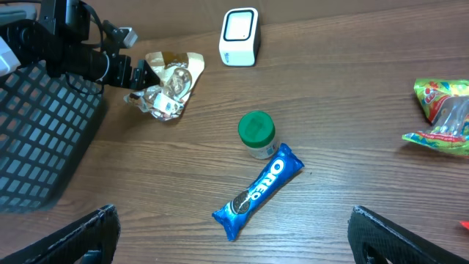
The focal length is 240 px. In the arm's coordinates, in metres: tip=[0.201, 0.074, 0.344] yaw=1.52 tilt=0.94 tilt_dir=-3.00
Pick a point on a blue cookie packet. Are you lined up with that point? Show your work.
Blue cookie packet: pixel (283, 166)
Where the gripper would land if lowered straight down: (287, 247)
Error right in the image: about 0.008 m
Error up in the image: about 0.131 m
Image right, in the arm's axes = (cos(yaw), sin(yaw)) = (cos(1.52), sin(1.52)) = (0.051, 0.999)
Image up, in the arm's axes = (-sin(yaw), cos(yaw)) = (-0.999, 0.051)
Move = error right * image right + error up * image up = 0.008 * (0.051, 0.999) + 0.131 * (-0.999, 0.051) = (-0.130, 0.015) m
Goal = tip + move = (0.201, 0.074) + (-0.130, 0.015) = (0.071, 0.089) m
Distance to move = sqrt((-0.130)^2 + 0.015^2) = 0.131 m
Lined up (within 0.02 m)? 0.131 >= 0.02, so no
